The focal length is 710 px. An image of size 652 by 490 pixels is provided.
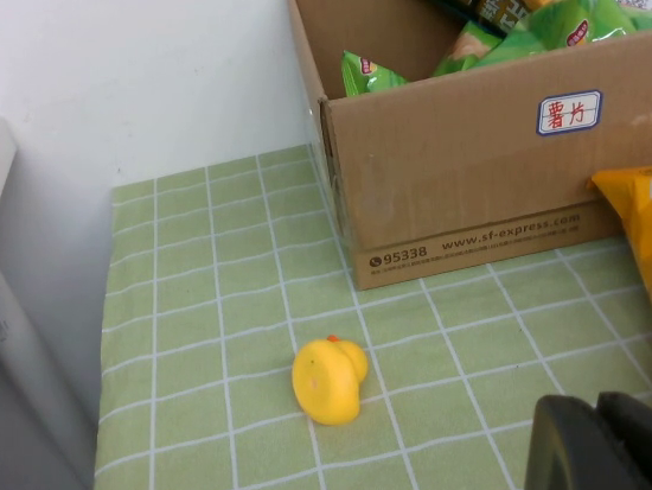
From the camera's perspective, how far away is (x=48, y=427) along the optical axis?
0.71 m

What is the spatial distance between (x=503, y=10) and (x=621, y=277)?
8.00 inches

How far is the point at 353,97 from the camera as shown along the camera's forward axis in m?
0.41

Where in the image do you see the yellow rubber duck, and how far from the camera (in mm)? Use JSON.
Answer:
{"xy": [331, 379], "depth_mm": 409}

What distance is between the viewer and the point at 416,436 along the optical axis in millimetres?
403

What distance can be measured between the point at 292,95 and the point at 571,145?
262 mm

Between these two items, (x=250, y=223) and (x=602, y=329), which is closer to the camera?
(x=602, y=329)

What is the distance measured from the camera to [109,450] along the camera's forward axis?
42.7 centimetres

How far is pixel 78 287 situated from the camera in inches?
27.98

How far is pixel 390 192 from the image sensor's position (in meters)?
0.45

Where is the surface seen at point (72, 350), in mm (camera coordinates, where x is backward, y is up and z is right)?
(-756, -113, -270)

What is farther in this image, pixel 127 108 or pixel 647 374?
pixel 127 108

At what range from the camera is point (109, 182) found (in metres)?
0.65

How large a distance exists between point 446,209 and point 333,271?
0.10m

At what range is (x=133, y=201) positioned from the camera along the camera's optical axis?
0.63 meters

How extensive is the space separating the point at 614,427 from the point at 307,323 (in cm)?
39.0

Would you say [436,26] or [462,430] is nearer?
[462,430]

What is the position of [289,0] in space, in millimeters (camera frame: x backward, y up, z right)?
(-545, 183, -27)
